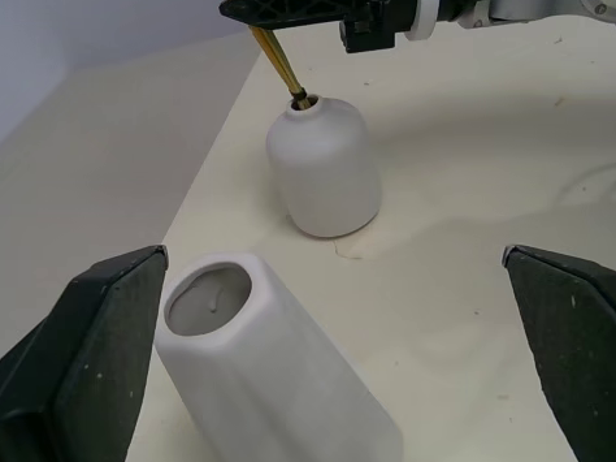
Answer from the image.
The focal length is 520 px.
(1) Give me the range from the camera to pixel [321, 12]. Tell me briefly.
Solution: Maybe 28.0 centimetres.
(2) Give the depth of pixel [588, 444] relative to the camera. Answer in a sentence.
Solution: It's 8.0 centimetres away.
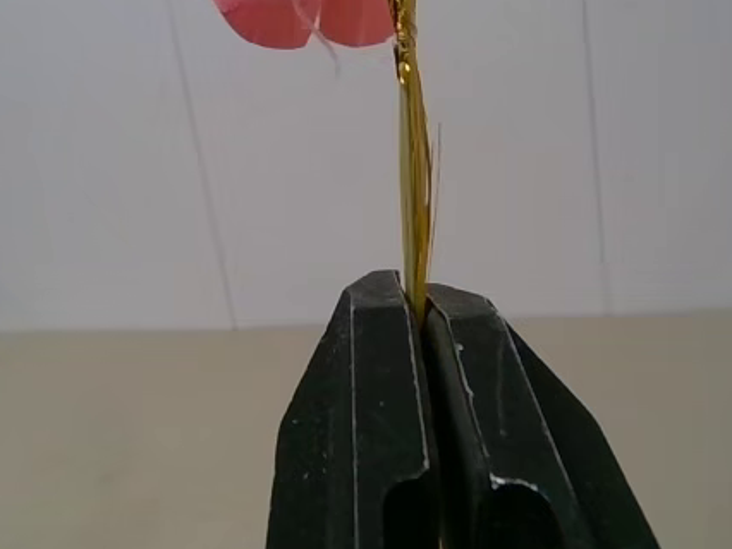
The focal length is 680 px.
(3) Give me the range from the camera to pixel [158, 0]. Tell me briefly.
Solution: Maybe 69.2 centimetres.
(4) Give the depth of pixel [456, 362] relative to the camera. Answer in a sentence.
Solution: It's 7.1 centimetres away.
